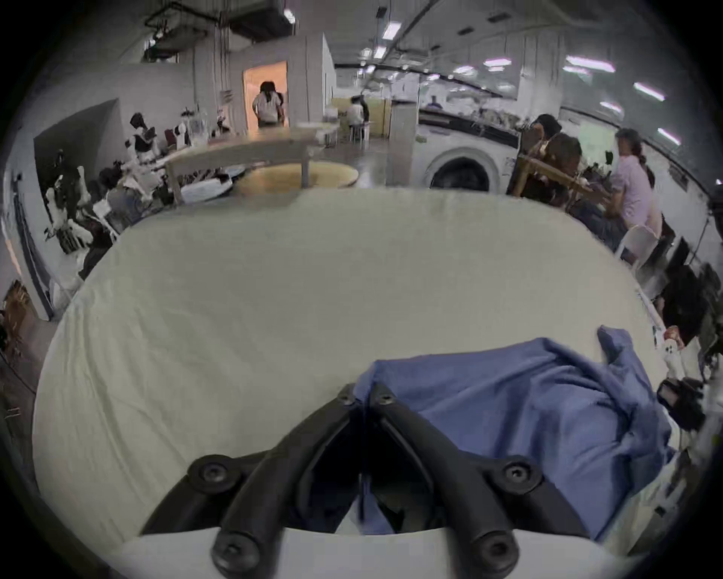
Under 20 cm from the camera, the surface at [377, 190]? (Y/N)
N
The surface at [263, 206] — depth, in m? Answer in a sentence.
The estimated depth of the surface at [263, 206] from the camera is 0.498 m.
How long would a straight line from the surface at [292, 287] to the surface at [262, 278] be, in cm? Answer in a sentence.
The vector from the surface at [292, 287] to the surface at [262, 278] has a length of 5.6 cm.
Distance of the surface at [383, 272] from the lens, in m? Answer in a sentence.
The surface at [383, 272] lies at roughly 0.315 m from the camera.
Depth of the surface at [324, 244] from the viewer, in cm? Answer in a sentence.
Relative to the camera, the surface at [324, 244] sits at a depth of 36.3 cm.
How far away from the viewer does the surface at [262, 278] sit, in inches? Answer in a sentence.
The surface at [262, 278] appears at a camera distance of 11.7 in.
